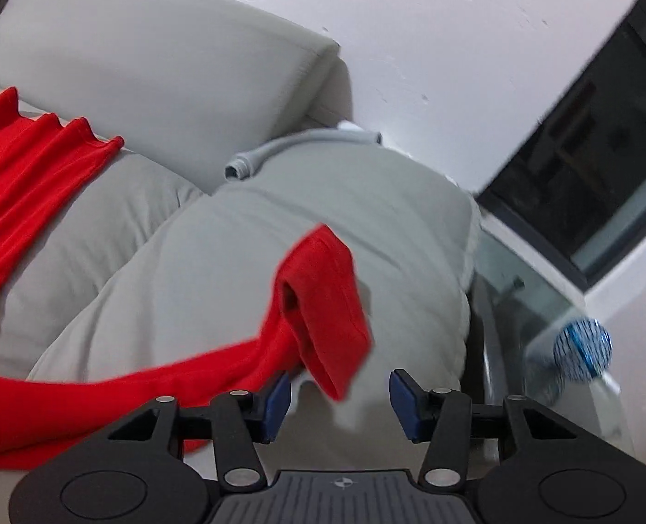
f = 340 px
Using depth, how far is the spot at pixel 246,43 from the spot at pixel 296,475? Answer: around 0.500 metres
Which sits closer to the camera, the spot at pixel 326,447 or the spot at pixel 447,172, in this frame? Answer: the spot at pixel 326,447
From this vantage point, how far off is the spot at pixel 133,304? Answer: around 0.230 metres
